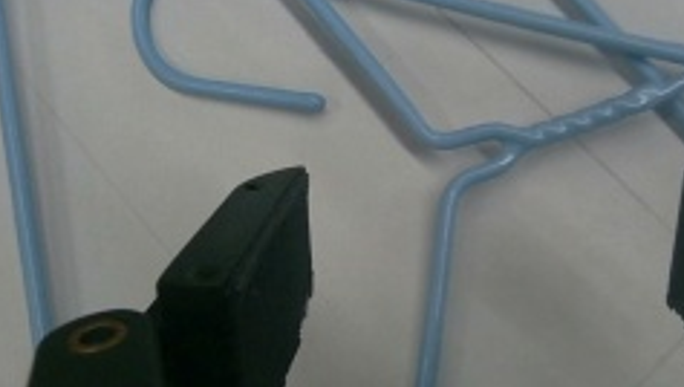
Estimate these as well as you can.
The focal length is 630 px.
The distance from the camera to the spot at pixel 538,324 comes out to 14.3 cm.
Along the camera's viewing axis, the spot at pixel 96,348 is 6.9 cm out.
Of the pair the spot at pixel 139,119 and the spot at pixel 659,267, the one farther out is the spot at pixel 139,119.
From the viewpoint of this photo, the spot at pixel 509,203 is 14.9 cm away.
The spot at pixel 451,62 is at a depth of 15.9 cm.
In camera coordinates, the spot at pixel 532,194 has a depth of 14.9 cm.
